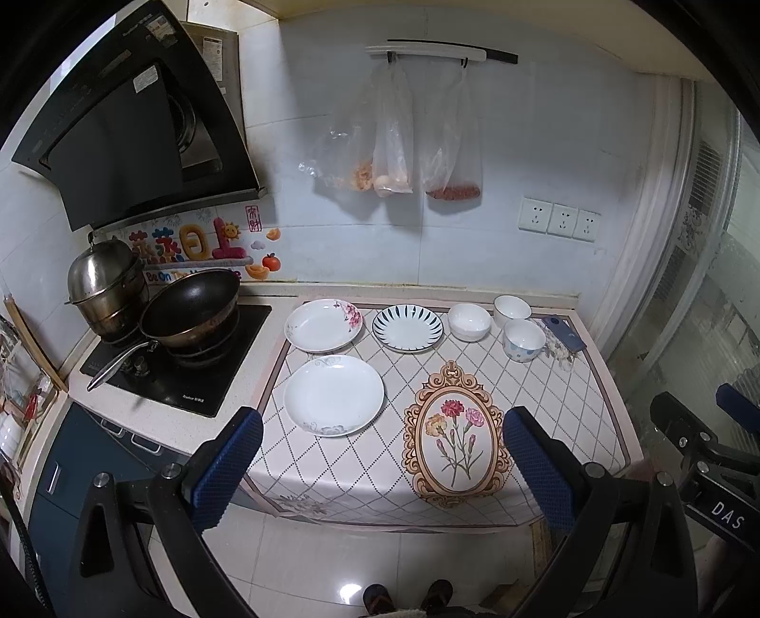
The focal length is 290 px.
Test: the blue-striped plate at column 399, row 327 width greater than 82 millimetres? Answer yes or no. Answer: Yes
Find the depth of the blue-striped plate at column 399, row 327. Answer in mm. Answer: 763 millimetres
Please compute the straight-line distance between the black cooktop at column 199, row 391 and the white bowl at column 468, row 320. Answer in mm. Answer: 699 millimetres
